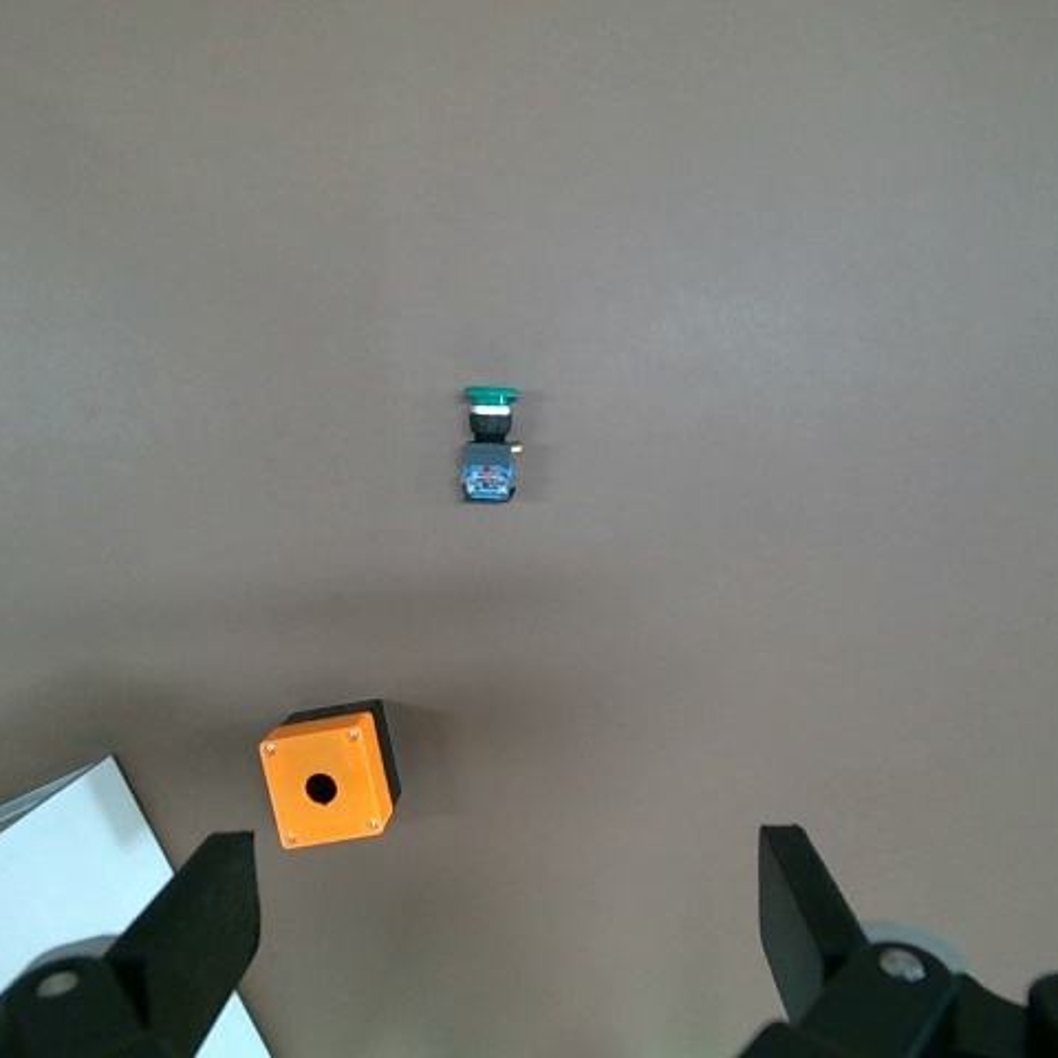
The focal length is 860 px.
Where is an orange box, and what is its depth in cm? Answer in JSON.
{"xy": [327, 761], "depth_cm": 58.5}
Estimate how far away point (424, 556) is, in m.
0.625
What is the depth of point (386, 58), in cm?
58.0
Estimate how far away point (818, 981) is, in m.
0.117
